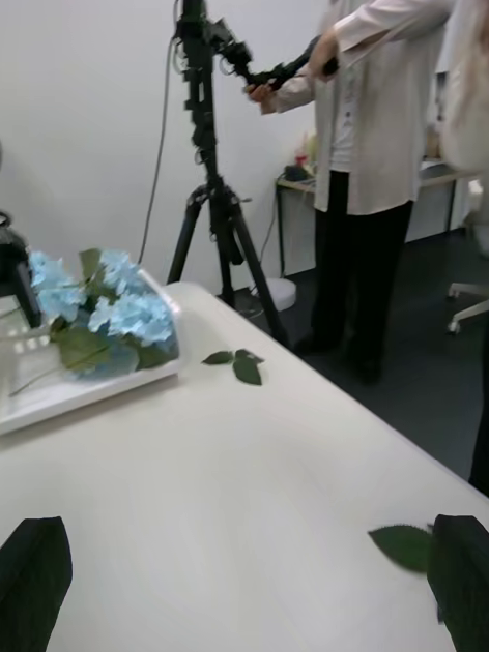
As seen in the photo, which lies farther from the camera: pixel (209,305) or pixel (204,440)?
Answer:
pixel (209,305)
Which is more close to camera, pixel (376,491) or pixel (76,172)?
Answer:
pixel (376,491)
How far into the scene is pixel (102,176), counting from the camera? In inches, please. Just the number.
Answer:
79.4
